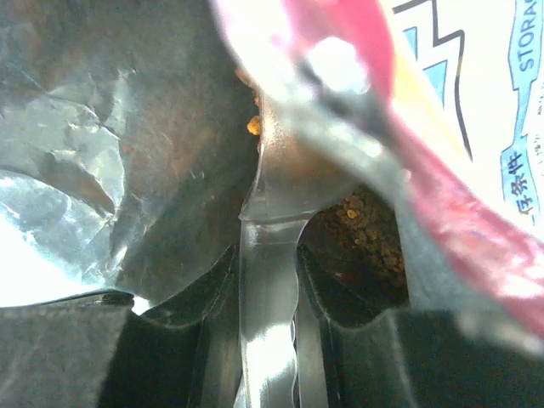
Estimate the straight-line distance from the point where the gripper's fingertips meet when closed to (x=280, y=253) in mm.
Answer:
15

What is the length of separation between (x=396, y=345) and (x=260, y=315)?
101 mm

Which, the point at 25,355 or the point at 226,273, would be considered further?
the point at 226,273

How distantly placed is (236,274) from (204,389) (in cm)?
4.3

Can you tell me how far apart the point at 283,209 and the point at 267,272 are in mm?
26

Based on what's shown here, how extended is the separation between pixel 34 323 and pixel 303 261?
94 mm

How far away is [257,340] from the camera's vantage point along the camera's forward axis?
12.8 cm

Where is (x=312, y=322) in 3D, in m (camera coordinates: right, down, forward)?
(0.009, 0.026, 0.076)

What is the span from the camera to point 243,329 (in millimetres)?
127

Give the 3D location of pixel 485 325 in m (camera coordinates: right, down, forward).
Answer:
(0.021, 0.012, 0.033)

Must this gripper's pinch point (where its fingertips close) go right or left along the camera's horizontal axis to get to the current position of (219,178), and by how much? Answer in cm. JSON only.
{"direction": "left", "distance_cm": 2.0}

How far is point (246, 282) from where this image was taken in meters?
0.130

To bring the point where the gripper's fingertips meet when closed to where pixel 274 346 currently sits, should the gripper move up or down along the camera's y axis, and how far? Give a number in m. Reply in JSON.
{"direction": "down", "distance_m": 0.034}

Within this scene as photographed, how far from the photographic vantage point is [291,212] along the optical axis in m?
0.131

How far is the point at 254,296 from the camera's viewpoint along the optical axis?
13.1 centimetres

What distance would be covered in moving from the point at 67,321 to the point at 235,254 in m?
0.094

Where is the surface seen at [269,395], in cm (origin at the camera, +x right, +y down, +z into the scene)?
(-0.1, 7.2, 12.7)

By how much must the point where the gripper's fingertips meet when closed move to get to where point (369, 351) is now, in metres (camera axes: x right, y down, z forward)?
(0.014, -0.001, -0.106)

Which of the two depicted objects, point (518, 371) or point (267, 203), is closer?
point (518, 371)

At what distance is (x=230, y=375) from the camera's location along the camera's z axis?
3.66 inches

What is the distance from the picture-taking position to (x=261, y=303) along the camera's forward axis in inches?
5.16

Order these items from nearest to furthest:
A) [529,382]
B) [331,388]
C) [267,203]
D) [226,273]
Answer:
1. [529,382]
2. [331,388]
3. [226,273]
4. [267,203]

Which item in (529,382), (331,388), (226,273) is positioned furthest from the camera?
(226,273)

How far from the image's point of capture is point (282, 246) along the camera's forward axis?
0.134 m

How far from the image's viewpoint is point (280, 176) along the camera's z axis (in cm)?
12.4

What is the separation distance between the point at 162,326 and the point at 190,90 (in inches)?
4.01

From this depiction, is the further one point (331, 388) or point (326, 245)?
point (326, 245)
